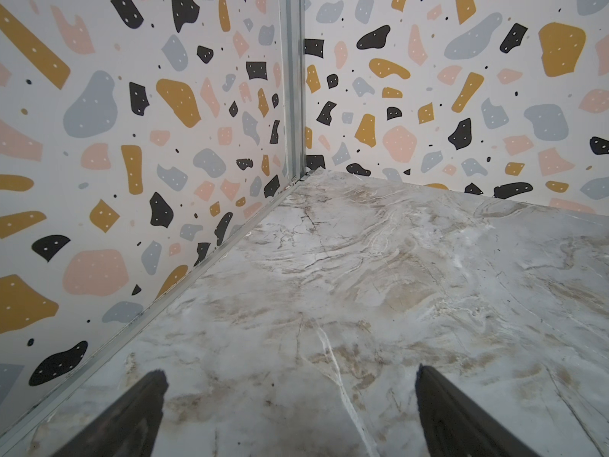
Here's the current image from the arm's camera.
deeper object, the surface at column 246, row 309 vs the surface at column 257, row 416	the surface at column 246, row 309
larger camera distance the surface at column 585, row 115 or the surface at column 42, row 271	the surface at column 585, row 115
depth of the surface at column 281, row 330	23.5 centimeters
proximity winner the surface at column 469, row 302 vs the surface at column 273, row 109	the surface at column 469, row 302
